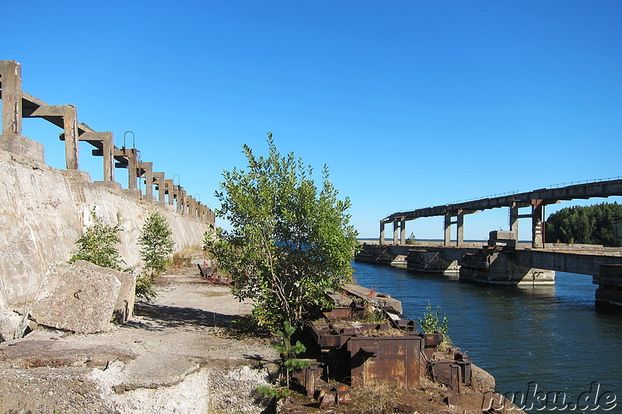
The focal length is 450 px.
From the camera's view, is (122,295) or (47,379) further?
(122,295)

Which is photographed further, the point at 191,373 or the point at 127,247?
the point at 127,247

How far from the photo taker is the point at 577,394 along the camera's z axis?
12.1m

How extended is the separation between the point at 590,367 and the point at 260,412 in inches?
507

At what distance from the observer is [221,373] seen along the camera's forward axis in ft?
22.4

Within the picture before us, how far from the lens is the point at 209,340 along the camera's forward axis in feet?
28.0

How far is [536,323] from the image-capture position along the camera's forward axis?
22375 millimetres

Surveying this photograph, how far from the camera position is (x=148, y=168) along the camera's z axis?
30.3 meters

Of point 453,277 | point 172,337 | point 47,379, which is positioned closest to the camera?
point 47,379

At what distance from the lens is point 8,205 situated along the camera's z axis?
28.5 feet

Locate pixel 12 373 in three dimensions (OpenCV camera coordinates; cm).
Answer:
(-372, 208, 564)

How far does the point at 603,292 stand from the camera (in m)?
27.9

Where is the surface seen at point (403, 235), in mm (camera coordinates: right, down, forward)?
(16357, 5064, 79625)

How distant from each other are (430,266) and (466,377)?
49.7 meters

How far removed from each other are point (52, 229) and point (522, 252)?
3823cm

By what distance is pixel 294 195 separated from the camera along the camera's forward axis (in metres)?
9.31

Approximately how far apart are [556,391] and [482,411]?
742 centimetres

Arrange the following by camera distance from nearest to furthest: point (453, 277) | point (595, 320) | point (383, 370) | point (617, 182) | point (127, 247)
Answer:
point (383, 370)
point (127, 247)
point (595, 320)
point (617, 182)
point (453, 277)

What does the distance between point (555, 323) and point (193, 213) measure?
1655 inches

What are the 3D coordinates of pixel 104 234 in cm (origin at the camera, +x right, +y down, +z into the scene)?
(-497, 66, 1090)

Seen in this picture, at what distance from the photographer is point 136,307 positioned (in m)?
11.5

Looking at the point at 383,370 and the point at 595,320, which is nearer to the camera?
the point at 383,370

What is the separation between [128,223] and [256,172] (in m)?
11.1
